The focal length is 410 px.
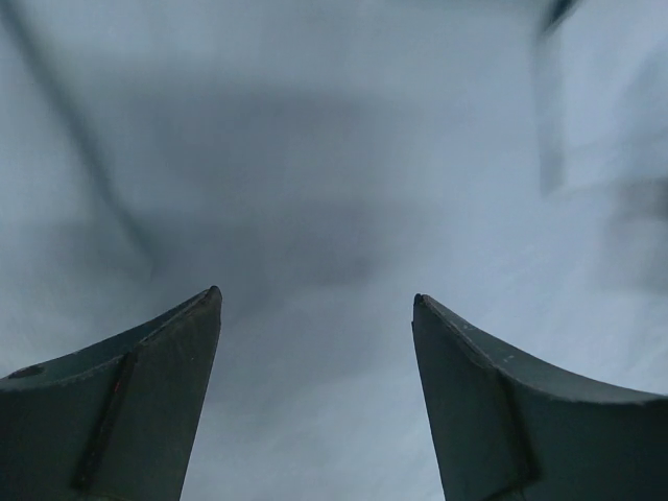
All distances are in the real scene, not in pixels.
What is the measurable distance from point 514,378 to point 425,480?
0.243 meters

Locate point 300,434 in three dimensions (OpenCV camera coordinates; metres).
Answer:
(-0.017, 0.096, 0.215)

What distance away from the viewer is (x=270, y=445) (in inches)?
8.18

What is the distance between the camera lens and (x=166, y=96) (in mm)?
145

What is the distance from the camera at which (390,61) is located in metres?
0.180

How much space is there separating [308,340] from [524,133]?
0.166 m

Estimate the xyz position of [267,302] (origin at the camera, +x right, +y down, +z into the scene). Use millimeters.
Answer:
(-29, 22, 185)

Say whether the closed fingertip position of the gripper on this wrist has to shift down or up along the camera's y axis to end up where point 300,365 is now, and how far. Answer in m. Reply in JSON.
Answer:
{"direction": "down", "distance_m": 0.038}

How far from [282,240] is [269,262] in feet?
0.037

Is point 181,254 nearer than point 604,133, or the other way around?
point 181,254

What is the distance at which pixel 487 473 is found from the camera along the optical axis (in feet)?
0.258

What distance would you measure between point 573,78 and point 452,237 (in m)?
0.119

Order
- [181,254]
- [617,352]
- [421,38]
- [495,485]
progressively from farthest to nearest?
[617,352]
[421,38]
[181,254]
[495,485]

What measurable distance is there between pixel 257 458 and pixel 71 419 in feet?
0.528

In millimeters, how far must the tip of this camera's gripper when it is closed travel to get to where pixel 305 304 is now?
46

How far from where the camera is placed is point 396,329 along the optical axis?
0.225 m

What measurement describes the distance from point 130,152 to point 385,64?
112mm

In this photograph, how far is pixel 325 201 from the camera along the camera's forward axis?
18.5cm

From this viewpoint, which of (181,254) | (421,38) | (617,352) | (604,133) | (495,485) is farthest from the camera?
(617,352)

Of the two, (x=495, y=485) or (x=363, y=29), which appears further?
(x=363, y=29)

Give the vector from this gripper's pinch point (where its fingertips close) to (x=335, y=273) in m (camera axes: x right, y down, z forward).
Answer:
(0.007, -0.008, 0.048)

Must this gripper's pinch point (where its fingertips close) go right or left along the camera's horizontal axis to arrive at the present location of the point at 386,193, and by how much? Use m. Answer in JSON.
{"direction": "right", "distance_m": 0.032}

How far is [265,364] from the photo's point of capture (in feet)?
0.636

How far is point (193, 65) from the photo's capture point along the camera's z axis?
14.6cm

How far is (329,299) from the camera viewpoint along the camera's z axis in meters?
0.200

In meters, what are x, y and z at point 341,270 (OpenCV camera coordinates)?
(0.005, 0.009, 0.199)

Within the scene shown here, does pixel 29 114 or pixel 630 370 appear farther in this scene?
pixel 630 370
